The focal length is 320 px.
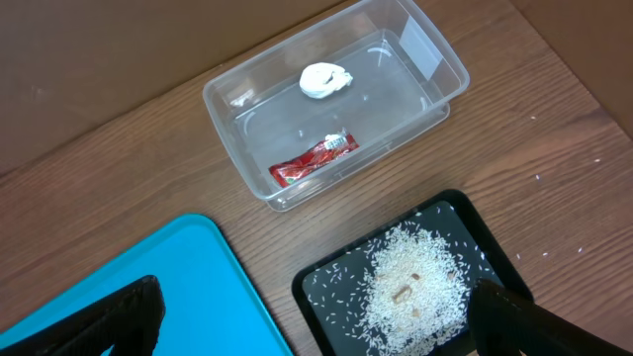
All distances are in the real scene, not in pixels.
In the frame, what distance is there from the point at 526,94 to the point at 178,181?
0.578m

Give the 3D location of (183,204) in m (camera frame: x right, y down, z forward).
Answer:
(-0.205, 0.044, 0.504)

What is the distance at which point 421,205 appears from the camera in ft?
1.539

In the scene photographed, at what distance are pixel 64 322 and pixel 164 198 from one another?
18.91 inches

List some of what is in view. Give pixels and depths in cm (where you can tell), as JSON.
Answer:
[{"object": "black tray", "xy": [326, 291], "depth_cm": 45.6}, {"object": "tabletop", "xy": [554, 148], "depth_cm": 48.8}, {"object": "rice", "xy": [415, 282], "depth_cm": 45.0}, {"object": "clear tub", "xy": [227, 109]}, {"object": "wrapper", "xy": [314, 157], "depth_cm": 48.5}]

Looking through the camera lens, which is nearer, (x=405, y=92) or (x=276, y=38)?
(x=405, y=92)

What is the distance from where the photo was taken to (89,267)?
1.606 feet

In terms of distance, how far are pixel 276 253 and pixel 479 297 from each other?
1.339 feet

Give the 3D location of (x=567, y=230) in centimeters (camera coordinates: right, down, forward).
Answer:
(36.6, 7.9, 45.8)

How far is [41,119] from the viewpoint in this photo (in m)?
0.469

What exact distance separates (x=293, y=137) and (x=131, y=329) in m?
0.447

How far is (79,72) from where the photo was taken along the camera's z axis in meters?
0.432

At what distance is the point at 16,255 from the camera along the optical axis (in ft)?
1.647

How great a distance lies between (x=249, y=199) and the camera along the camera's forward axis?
499 mm

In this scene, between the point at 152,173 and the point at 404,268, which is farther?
the point at 152,173

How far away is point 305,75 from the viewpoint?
500 mm

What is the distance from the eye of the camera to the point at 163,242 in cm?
48.8

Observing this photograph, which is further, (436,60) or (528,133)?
(528,133)
